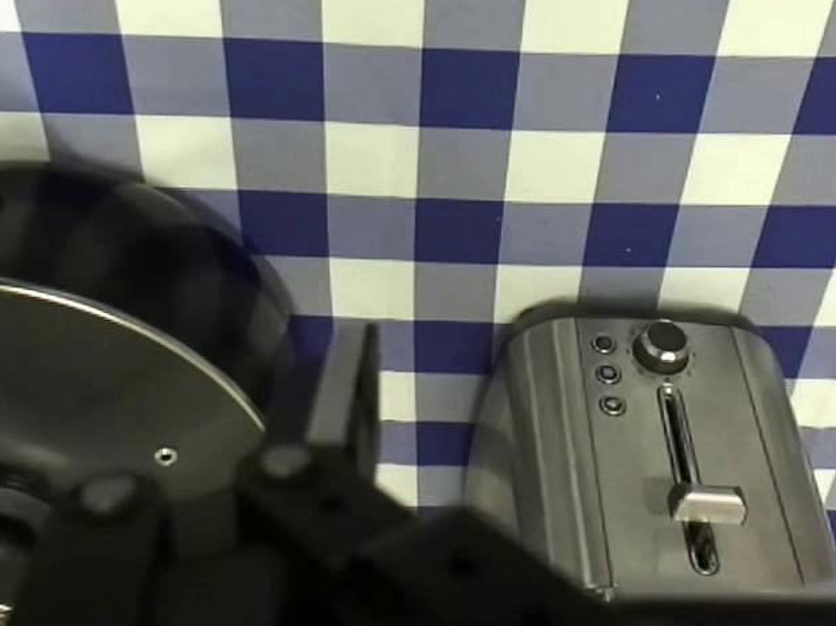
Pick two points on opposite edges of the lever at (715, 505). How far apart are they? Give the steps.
Physical size ≈ 3.1 cm
Opposite edges: (668, 502), (744, 507)
Size in pixels = √((744 - 668)² + (507 - 502)²) = 76 px
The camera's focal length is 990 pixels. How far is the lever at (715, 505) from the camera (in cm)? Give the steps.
Depth = focal length × physical size / size in pixels = 990 × 3.1 / 76 = 40.4 cm
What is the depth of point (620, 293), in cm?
52.7
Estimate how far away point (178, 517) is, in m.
0.11
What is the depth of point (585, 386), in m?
0.48
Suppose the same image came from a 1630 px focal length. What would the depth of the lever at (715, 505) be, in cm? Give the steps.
Depth = focal length × physical size / size in pixels = 1630 × 3.1 / 76 = 66.5 cm
